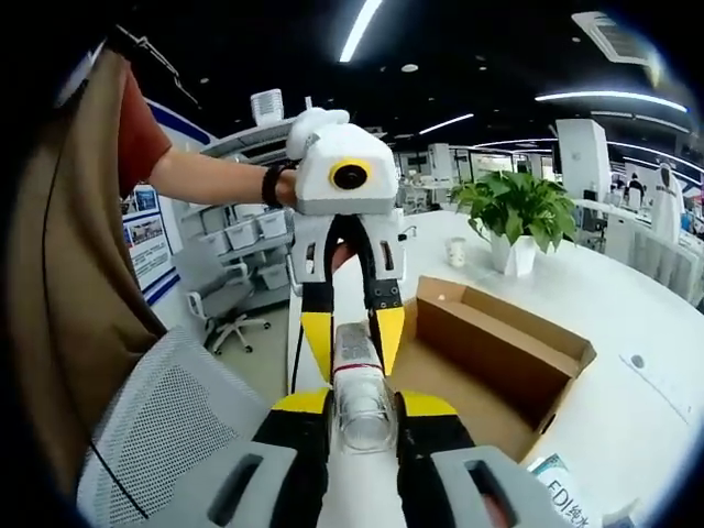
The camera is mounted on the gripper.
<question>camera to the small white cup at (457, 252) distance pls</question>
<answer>0.683 m</answer>
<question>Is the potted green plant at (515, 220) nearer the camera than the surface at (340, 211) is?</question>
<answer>no</answer>
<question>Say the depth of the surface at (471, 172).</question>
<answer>5.217 m</answer>
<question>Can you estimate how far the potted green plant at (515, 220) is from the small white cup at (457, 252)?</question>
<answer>0.258 m</answer>
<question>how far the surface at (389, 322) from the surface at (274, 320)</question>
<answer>2.184 m</answer>
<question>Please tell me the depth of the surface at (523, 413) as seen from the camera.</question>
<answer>0.221 m</answer>
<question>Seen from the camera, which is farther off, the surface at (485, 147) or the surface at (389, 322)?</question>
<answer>the surface at (485, 147)</answer>
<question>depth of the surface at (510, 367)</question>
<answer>0.246 m</answer>
